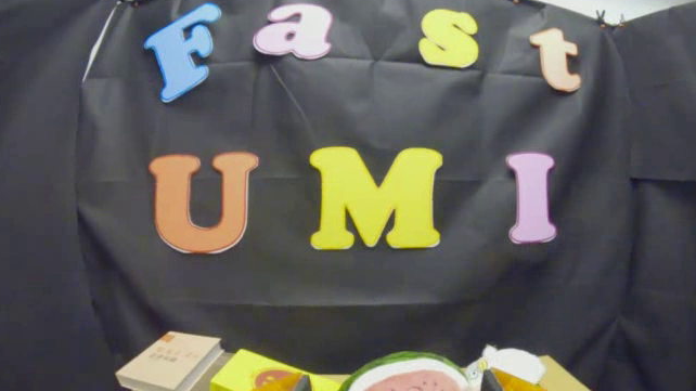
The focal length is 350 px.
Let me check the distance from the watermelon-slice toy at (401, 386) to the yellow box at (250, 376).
32.5 cm
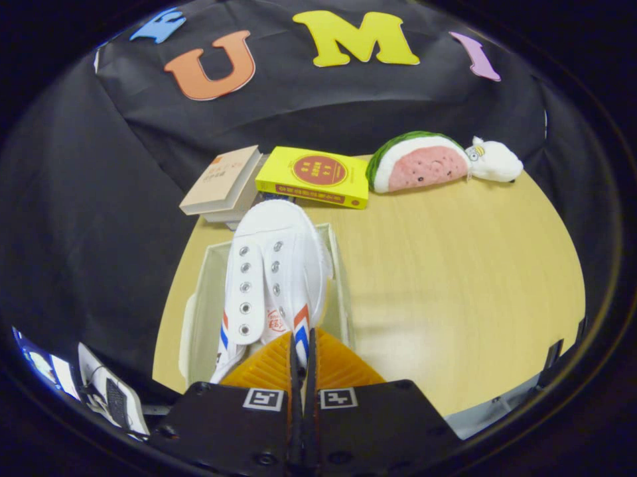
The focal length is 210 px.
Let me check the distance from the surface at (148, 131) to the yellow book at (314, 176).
73.9 cm
